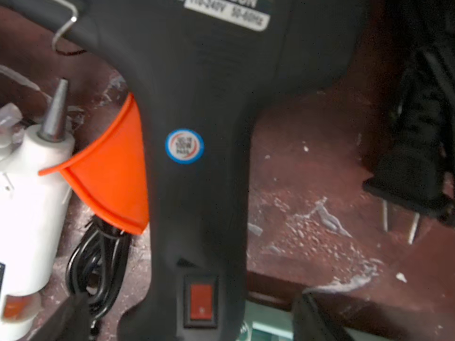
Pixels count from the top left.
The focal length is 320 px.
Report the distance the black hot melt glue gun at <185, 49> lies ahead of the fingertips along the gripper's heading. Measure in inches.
~1.3 inches

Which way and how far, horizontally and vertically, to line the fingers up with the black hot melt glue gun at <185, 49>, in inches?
0.1 inches to the left and 2.6 inches up

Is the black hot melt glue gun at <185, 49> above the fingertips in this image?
yes

